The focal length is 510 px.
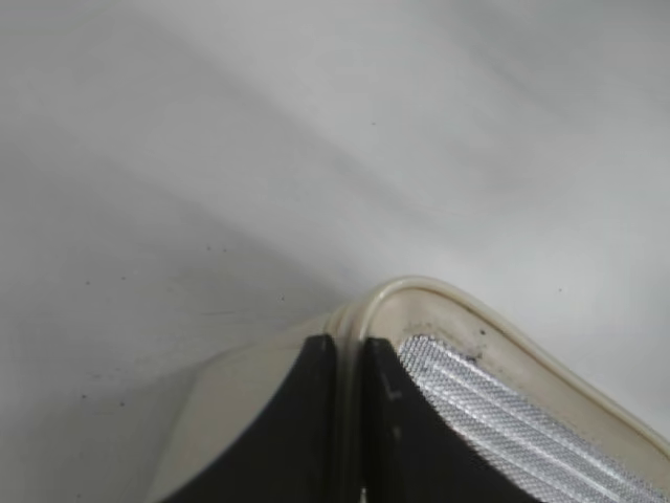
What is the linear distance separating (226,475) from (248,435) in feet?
0.04

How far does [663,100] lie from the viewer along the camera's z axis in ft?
1.47

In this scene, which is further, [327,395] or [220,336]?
[220,336]

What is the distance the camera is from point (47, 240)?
0.722 feet

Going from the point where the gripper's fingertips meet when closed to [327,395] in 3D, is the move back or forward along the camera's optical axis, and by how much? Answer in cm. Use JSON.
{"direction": "back", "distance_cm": 2.8}

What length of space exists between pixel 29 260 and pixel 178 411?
0.290ft

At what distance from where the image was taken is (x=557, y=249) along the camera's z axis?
0.34 metres

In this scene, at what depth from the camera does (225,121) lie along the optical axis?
270 millimetres

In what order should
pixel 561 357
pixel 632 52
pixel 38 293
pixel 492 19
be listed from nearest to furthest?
pixel 38 293 < pixel 561 357 < pixel 492 19 < pixel 632 52

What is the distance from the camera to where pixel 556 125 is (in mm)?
379

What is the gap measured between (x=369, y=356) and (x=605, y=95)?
39.6 centimetres

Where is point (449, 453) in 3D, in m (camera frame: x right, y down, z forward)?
(0.016, 0.031, 0.074)

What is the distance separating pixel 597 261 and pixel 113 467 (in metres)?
0.32

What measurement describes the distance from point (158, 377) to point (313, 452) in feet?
0.55

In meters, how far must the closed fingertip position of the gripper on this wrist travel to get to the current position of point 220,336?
0.13

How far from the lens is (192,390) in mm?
227

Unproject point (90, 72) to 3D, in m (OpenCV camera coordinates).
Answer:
(-0.117, -0.077, 0.248)

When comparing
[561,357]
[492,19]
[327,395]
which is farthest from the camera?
[492,19]

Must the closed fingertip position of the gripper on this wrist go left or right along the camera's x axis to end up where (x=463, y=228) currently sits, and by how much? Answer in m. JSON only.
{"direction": "right", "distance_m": 0.076}

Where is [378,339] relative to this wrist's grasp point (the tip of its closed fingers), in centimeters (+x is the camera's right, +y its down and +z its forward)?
(0.8, -0.8, -0.4)

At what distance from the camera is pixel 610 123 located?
40.7 cm

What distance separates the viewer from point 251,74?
0.28 meters

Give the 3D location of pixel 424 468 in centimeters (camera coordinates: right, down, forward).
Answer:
(1.2, 3.1, 7.0)

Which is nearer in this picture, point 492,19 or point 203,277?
point 203,277

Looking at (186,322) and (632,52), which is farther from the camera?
(632,52)

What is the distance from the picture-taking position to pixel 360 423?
0.11m

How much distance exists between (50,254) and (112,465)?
90mm
